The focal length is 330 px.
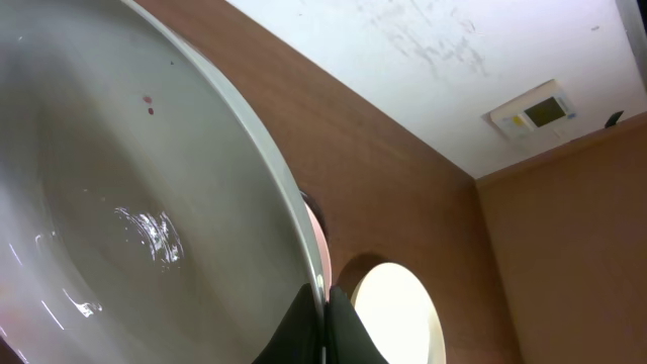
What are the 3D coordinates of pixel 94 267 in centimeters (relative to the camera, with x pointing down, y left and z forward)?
(3.1, 8.1, 11.6)

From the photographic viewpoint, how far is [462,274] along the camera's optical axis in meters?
0.625

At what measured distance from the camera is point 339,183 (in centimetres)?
47.4

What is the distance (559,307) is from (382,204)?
1.539 ft

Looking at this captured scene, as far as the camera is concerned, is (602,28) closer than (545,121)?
Yes

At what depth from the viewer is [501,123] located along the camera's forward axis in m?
0.691

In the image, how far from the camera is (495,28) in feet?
1.681

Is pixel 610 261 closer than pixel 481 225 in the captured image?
Yes

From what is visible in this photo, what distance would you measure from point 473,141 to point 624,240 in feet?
1.108

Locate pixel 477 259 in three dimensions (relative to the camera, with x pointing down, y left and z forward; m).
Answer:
(0.169, -0.337, 0.701)

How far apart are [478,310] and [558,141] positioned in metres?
0.442

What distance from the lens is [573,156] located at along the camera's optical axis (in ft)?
2.415

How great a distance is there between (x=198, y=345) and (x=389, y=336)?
349 millimetres

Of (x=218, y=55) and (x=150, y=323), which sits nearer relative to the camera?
(x=150, y=323)

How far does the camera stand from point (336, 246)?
16.48 inches

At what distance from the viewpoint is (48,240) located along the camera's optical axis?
0.383 ft

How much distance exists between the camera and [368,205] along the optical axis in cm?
50.2

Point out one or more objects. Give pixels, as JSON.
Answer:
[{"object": "lifted plate", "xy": [122, 203]}]
